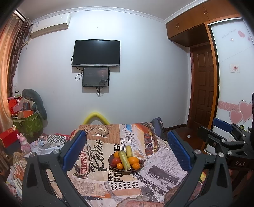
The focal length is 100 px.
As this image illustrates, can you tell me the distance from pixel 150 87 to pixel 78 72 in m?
1.251

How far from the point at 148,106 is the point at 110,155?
136.1 cm

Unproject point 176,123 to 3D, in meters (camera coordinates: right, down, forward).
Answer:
(1.200, 0.506, 2.115)

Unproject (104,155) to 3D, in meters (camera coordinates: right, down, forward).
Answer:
(-0.140, 0.320, 0.516)

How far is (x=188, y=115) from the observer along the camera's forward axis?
2.067 m

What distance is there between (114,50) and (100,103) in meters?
0.857

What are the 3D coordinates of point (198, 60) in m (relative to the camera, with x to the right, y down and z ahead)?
(1.630, -0.950, 1.624)

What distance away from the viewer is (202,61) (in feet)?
5.062

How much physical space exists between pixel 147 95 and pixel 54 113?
164.9 centimetres

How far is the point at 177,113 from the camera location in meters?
2.056

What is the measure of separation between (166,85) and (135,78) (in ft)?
2.245

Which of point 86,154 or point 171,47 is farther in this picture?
point 171,47

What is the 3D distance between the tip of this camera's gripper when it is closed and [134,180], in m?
0.379

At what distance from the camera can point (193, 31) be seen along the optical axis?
1.085 m

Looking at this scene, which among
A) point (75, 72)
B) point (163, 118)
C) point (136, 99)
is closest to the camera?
point (75, 72)

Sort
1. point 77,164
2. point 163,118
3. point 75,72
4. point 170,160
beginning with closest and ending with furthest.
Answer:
1. point 77,164
2. point 170,160
3. point 75,72
4. point 163,118

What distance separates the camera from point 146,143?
2.134ft

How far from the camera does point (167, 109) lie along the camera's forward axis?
1.934 meters

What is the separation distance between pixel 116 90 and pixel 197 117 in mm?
1896

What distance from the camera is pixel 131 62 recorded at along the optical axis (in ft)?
5.062

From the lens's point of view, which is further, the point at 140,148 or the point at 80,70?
the point at 80,70

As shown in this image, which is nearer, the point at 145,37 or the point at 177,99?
the point at 145,37

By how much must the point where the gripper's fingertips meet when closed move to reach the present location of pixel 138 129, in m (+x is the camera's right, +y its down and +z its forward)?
(0.099, 0.191, 0.686)

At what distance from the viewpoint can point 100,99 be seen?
148.9cm

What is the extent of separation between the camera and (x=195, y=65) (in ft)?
5.729

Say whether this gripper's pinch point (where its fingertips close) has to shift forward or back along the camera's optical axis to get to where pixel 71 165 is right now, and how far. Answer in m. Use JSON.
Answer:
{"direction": "back", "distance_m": 0.055}

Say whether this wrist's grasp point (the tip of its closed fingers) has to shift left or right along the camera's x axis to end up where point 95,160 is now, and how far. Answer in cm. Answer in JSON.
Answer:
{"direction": "left", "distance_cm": 17.6}
